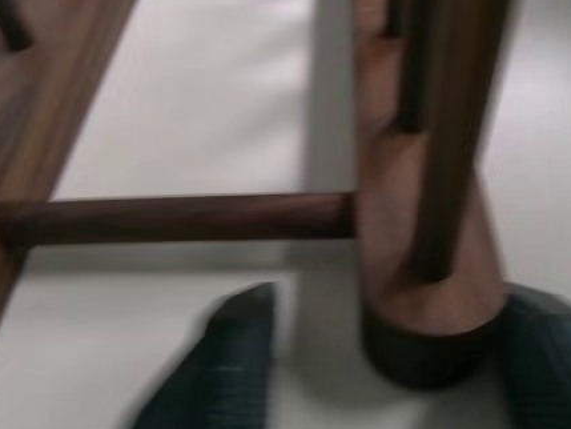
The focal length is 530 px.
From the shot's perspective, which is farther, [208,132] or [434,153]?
[208,132]

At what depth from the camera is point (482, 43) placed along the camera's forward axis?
0.06 meters

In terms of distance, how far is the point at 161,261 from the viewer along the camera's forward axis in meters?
0.11

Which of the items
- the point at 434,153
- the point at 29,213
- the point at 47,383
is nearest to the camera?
the point at 434,153

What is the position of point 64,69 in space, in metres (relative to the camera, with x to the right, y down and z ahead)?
(-0.062, -0.040, 0.156)

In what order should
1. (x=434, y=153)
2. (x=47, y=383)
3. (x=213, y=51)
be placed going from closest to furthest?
1. (x=434, y=153)
2. (x=47, y=383)
3. (x=213, y=51)

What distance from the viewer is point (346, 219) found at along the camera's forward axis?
10.6 cm

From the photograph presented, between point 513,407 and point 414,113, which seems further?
point 414,113

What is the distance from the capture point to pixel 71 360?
0.10m

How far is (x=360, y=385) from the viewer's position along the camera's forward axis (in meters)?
0.09

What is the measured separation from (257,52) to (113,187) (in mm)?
64

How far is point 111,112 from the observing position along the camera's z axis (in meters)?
0.15

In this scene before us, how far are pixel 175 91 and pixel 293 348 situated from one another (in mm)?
90

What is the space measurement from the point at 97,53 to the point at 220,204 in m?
0.09

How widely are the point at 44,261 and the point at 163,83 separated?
67mm

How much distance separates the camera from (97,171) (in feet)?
0.45

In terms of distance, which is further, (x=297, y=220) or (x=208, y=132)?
(x=208, y=132)

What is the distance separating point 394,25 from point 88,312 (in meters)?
0.10

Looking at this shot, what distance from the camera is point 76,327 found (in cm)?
10.2

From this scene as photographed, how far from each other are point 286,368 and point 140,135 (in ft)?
0.26

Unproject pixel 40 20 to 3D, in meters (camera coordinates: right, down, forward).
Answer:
(-0.074, -0.059, 0.171)

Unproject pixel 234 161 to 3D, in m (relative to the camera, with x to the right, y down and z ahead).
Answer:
(-0.012, -0.013, 0.132)

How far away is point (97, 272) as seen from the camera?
0.365 ft
